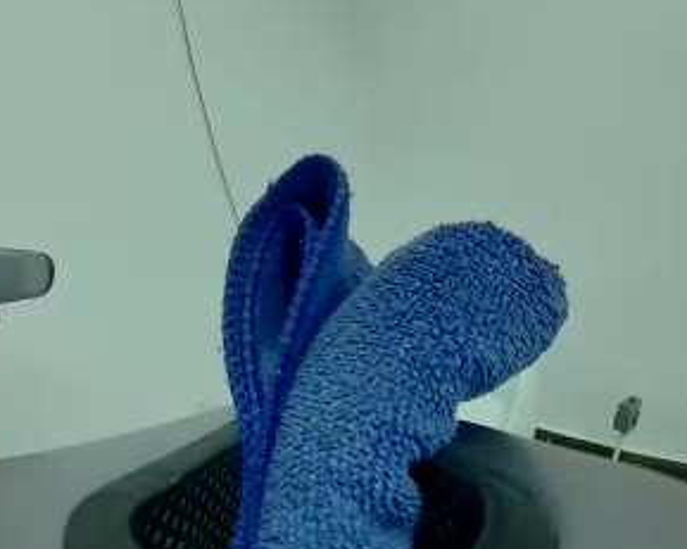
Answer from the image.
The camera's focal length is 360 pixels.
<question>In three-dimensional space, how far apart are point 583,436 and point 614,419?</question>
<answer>16.7 cm.</answer>
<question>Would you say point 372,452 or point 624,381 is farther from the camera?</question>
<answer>Point 624,381.</answer>
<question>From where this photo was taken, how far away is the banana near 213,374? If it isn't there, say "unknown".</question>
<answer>unknown</answer>
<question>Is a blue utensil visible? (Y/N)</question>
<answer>N.</answer>
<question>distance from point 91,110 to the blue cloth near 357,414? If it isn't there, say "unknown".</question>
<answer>110.9 cm.</answer>
